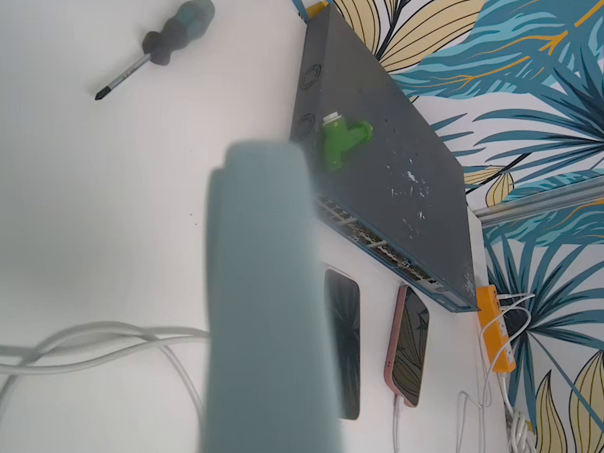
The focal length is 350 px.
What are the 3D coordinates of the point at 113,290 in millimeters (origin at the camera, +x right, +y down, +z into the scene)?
(-136, 43, 230)

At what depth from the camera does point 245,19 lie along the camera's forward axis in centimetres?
42.1

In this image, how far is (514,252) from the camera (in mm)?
910

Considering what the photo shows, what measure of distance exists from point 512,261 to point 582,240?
5.16 inches

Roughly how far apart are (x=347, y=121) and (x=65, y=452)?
0.42 m

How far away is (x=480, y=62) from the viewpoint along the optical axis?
2.009 feet

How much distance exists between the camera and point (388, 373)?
0.46 metres

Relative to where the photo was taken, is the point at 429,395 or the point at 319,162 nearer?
the point at 319,162

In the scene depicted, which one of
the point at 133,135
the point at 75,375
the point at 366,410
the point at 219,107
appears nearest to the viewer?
the point at 75,375

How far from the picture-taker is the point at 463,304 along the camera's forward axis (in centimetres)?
63.0

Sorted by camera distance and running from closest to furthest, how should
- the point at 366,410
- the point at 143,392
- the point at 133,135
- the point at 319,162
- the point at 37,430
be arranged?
1. the point at 37,430
2. the point at 143,392
3. the point at 133,135
4. the point at 319,162
5. the point at 366,410

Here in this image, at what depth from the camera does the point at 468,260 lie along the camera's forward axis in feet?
2.17

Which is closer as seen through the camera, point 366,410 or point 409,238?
point 366,410

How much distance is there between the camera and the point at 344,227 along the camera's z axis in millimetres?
450

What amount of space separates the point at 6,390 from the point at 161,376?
0.10m

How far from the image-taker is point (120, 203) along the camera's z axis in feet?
0.82

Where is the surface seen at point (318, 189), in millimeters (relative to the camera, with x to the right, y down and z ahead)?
(15, -38, 386)

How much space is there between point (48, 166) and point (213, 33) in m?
0.24

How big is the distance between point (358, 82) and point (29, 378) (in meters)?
0.49

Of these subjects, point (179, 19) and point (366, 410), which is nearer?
point (179, 19)

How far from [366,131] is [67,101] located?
1.055 feet

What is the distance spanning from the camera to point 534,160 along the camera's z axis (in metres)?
0.80

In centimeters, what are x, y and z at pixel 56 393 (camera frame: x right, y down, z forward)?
(-15.1, 9.6, 19.1)
